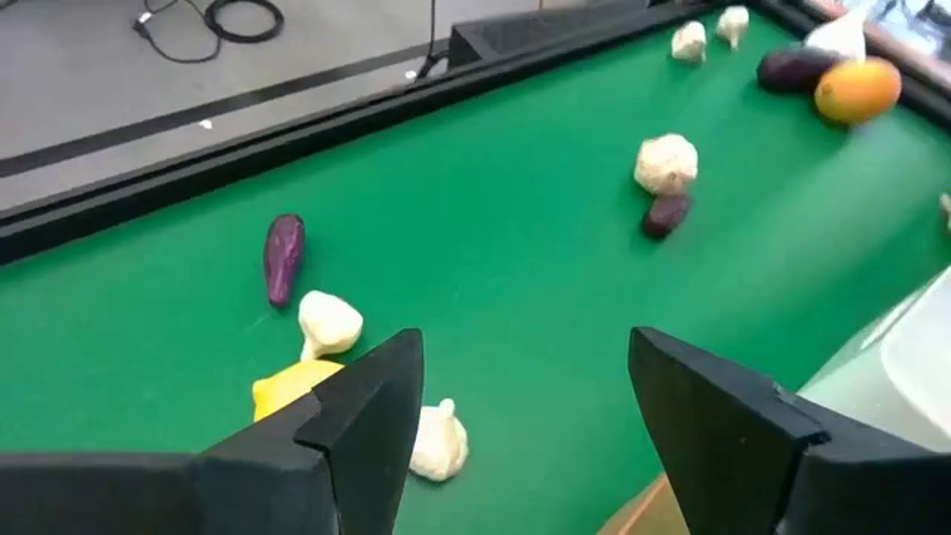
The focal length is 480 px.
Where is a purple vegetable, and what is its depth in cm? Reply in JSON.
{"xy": [283, 256], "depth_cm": 27.7}
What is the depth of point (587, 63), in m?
0.476
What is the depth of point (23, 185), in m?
1.282
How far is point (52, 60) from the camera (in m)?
1.555
